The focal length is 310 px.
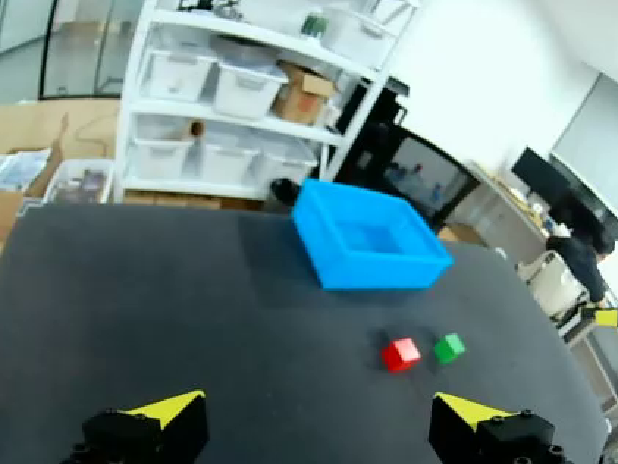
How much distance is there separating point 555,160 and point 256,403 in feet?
13.054

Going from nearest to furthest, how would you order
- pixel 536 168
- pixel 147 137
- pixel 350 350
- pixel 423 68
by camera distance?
pixel 350 350 → pixel 147 137 → pixel 423 68 → pixel 536 168

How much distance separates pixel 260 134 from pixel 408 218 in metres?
1.319

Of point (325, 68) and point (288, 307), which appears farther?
point (325, 68)

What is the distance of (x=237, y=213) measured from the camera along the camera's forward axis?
456 mm

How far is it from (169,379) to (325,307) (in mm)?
209

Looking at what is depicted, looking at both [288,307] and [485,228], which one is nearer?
[288,307]

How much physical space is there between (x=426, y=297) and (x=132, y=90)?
1324mm

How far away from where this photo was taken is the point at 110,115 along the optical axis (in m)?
2.088

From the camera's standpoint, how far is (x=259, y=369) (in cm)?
27.4

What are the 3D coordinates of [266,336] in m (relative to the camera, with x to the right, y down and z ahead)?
(-0.045, 0.108, 0.307)

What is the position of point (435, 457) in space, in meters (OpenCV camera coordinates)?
(0.142, 0.245, 0.256)

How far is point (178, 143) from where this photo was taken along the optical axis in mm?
1295

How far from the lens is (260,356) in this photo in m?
0.286

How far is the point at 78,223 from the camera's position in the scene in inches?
12.09

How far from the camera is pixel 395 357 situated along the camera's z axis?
13.10 inches

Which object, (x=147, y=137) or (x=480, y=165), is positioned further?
(x=480, y=165)

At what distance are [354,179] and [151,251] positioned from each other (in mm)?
1219

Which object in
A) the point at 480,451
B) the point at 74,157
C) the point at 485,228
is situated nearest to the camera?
the point at 480,451

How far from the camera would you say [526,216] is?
2.160 metres

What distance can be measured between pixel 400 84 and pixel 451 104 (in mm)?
709

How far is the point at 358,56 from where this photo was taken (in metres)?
1.323

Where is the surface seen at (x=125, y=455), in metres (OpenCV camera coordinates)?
(-0.049, 0.055, 0.054)
